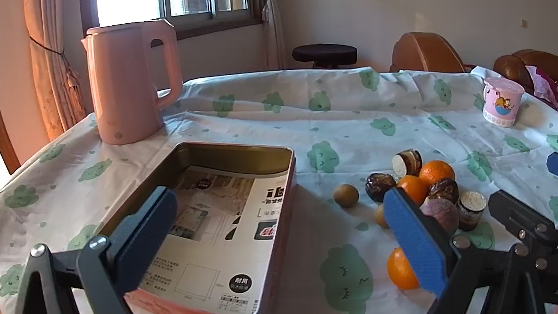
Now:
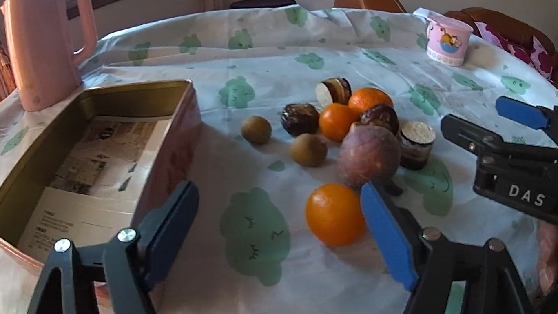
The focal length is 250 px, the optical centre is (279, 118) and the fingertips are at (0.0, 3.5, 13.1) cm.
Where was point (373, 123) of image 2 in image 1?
[439, 195]
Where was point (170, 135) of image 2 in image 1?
[285, 201]
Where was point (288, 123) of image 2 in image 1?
[372, 191]
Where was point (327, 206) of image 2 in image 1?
[406, 262]
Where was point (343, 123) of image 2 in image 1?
[417, 194]
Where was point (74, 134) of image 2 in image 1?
[170, 181]
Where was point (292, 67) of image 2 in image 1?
[368, 133]
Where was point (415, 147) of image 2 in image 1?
[470, 214]
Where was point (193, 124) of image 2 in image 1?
[293, 186]
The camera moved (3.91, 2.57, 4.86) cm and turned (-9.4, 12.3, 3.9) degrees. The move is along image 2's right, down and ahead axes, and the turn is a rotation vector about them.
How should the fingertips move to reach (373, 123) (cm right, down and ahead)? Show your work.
In image 1: (439, 195)
Lens distortion: too large to triangulate
Estimated depth ≈ 19.6 cm
Right of the camera ≈ 7.7 cm
Down from the camera ≈ 0.5 cm
From the fingertips = (right, down, depth) - fingertips = (7.7, 0.5, 19.6) - (0.0, 3.5, 13.1) = (7.7, -3.0, 6.5) cm
Is that point where the fingertips would close? no
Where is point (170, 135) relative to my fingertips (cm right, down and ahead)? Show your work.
In image 1: (285, 201)
Lens distortion: too large to triangulate
Estimated depth ≈ 16.2 cm
Right of the camera ≈ -7.5 cm
Down from the camera ≈ 1.2 cm
From the fingertips = (right, down, depth) - fingertips = (-7.5, 1.2, 16.2) - (0.0, 3.5, 13.1) = (-7.5, -2.3, 3.1) cm
Is that point where the fingertips would close? no
